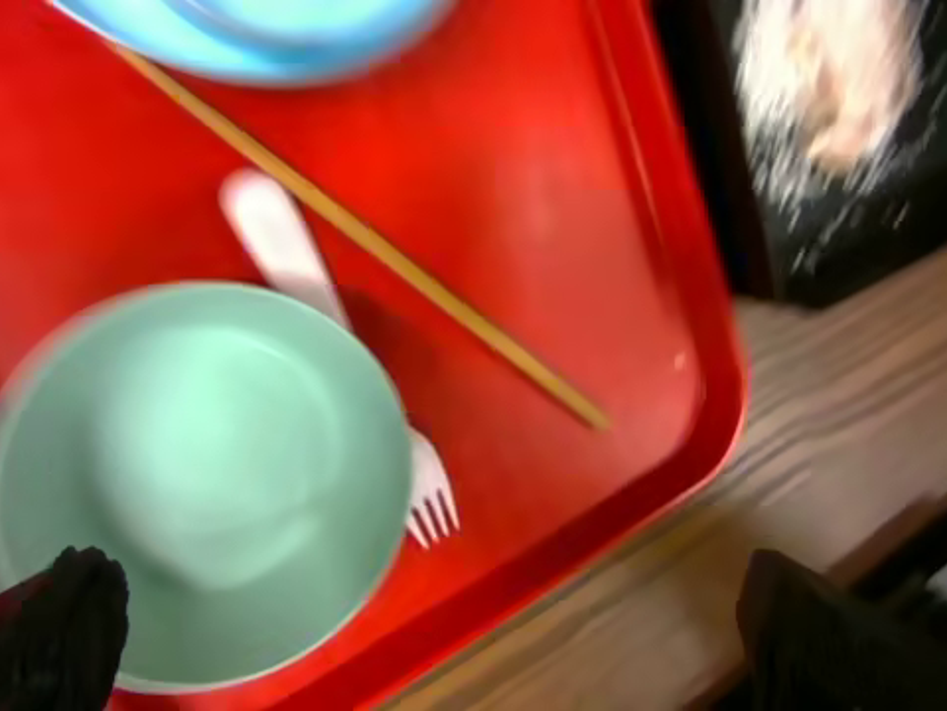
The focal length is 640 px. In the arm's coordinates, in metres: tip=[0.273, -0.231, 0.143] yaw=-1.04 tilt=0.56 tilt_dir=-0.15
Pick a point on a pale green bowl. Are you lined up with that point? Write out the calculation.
Pale green bowl: pixel (186, 474)
Spot straight below the gripper: (281, 436)
Error right in the picture ≈ -0.033 m
Error up in the picture ≈ -0.012 m
Picture right, in the arm's axes = (cos(yaw), sin(yaw)) = (cos(-1.04), sin(-1.04)) = (0.506, -0.862)
Picture up, in the arm's axes = (-sin(yaw), cos(yaw)) = (0.862, 0.506)
Move = error right × picture right + error up × picture up = -0.033 × (0.506, -0.862) + (-0.012) × (0.862, 0.506) = (-0.027, 0.022) m
Goal = tip + move = (0.273, -0.231) + (-0.027, 0.022) = (0.246, -0.209) m
Length of the move = √((-0.027)² + 0.022²) = 0.035 m
Lined up (within 0.02 m)? 0.035 ≥ 0.02, so no
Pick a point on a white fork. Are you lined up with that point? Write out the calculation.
White fork: pixel (285, 218)
Spot straight below the gripper: (281, 436)
Error right in the picture ≈ 0.000 m
Error up in the picture ≈ 0.078 m
Picture right, in the arm's axes = (cos(yaw), sin(yaw)) = (cos(-1.04), sin(-1.04)) = (0.506, -0.862)
Picture up, in the arm's axes = (-sin(yaw), cos(yaw)) = (0.862, 0.506)
Move = error right × picture right + error up × picture up = 0.000 × (0.506, -0.862) + 0.078 × (0.862, 0.506) = (0.067, 0.039) m
Goal = tip + move = (0.273, -0.231) + (0.067, 0.039) = (0.340, -0.192) m
Length of the move = √(0.067² + 0.039²) = 0.078 m
Lined up (within 0.02 m)? 0.078 ≥ 0.02, so no
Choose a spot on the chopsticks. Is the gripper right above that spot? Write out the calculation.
Chopsticks: pixel (373, 249)
Spot straight below the gripper: (281, 436)
Error right in the picture ≈ 0.034 m
Error up in the picture ≈ 0.069 m
Picture right, in the arm's axes = (cos(yaw), sin(yaw)) = (cos(-1.04), sin(-1.04)) = (0.506, -0.862)
Picture up, in the arm's axes = (-sin(yaw), cos(yaw)) = (0.862, 0.506)
Move = error right × picture right + error up × picture up = 0.034 × (0.506, -0.862) + 0.069 × (0.862, 0.506) = (0.077, 0.006) m
Goal = tip + move = (0.273, -0.231) + (0.077, 0.006) = (0.350, -0.225) m
Length of the move = √(0.077² + 0.006²) = 0.077 m
Lined up (within 0.02 m)? 0.077 ≥ 0.02, so no
